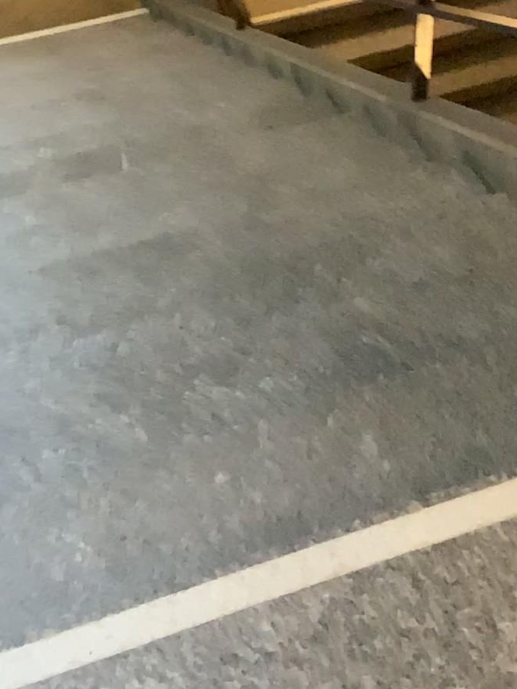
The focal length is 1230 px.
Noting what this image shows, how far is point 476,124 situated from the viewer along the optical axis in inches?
115

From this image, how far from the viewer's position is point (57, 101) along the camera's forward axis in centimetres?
465

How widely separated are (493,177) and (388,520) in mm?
1388

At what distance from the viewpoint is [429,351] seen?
2111mm

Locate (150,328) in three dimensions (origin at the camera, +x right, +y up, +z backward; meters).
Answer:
(-0.21, 0.03, -2.42)

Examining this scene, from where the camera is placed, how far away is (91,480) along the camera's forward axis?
1.92 meters

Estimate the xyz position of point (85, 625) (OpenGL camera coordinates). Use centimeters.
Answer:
(-21, -33, -154)

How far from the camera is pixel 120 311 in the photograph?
2.53 metres

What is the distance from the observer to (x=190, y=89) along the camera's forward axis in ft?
14.3

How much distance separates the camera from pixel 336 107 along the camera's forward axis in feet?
12.1

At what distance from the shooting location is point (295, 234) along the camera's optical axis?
2753mm

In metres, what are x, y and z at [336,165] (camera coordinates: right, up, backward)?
(0.20, 0.46, -3.17)

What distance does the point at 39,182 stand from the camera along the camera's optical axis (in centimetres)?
359
